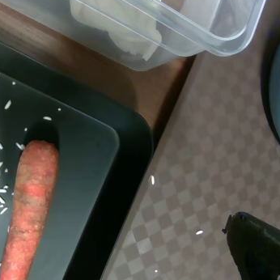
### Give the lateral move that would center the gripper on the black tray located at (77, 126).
Left by 1.9 centimetres.

